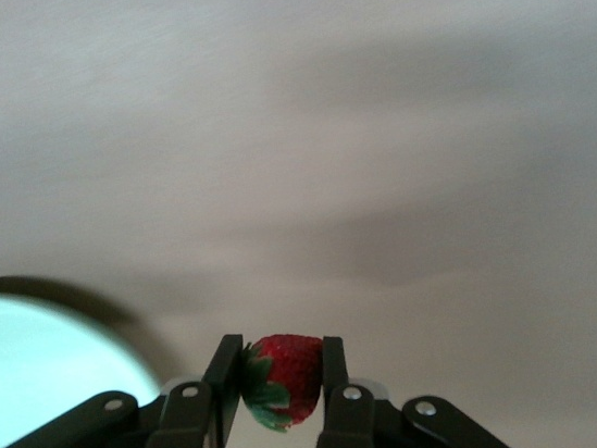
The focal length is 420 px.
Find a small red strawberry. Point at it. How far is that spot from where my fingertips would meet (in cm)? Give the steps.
Where the fingertips would meet: at (281, 376), depth ≈ 16.4 cm
Small red strawberry: at (282, 376), depth ≈ 13.8 cm
Forward = object depth − fingertip depth = 13.8 − 16.4 = -2.6 cm
Right of the fingertips ≈ 0.2 cm
Down from the fingertips ≈ -1.0 cm
Total distance = √(forward² + right² + down²) = √((-2.6)² + 0.2² + (-1.0)²) = 2.8 cm
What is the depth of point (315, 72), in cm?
20.9
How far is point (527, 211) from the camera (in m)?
0.24
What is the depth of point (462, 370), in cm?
27.6
